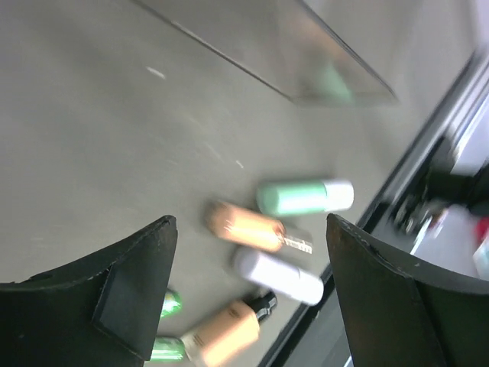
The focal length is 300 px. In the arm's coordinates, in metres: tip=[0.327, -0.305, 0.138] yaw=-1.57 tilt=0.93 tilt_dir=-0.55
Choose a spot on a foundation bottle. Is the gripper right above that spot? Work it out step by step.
Foundation bottle: at (216, 340)
Where the gripper would land: (169, 193)
Offset right in the picture ≈ 0.032 m
Offset up in the picture ≈ -0.135 m
Picture right, in the arm's axes = (cos(yaw), sin(yaw)) = (cos(-1.57), sin(-1.57)) = (0.001, -1.000)
Picture up, in the arm's axes = (-sin(yaw), cos(yaw)) = (1.000, 0.001)
Move = offset right · picture right + offset up · picture up = 0.032 · (0.001, -1.000) + (-0.135) · (1.000, 0.001) = (-0.135, -0.032) m
Goal = tip + move = (0.327, -0.305) + (-0.135, -0.032) = (0.192, -0.337) m
Distance to move = √((-0.135)² + (-0.032)²) = 0.139 m
Lined up (within 0.02 m)? 0.139 ≥ 0.02, so no
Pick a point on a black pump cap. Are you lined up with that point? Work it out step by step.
Black pump cap: at (263, 305)
Where the gripper would land: (169, 193)
Offset right in the picture ≈ 0.088 m
Offset up in the picture ≈ -0.121 m
Picture right, in the arm's axes = (cos(yaw), sin(yaw)) = (cos(-1.57), sin(-1.57)) = (0.001, -1.000)
Picture up, in the arm's axes = (-sin(yaw), cos(yaw)) = (1.000, 0.001)
Move = offset right · picture right + offset up · picture up = 0.088 · (0.001, -1.000) + (-0.121) · (1.000, 0.001) = (-0.121, -0.088) m
Goal = tip + move = (0.327, -0.305) + (-0.121, -0.088) = (0.206, -0.393) m
Distance to move = √((-0.121)² + (-0.088)²) = 0.150 m
Lined up (within 0.02 m)? 0.150 ≥ 0.02, so no
